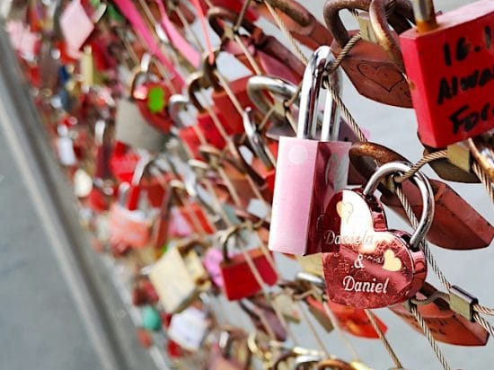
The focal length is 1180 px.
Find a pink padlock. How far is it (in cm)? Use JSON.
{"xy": [309, 165], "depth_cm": 40.3}
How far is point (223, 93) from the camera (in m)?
0.563
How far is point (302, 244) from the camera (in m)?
0.408
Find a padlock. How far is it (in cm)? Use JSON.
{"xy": [461, 42], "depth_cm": 33.3}
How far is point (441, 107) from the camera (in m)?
0.337
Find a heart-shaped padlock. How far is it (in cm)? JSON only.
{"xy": [374, 245], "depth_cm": 39.8}
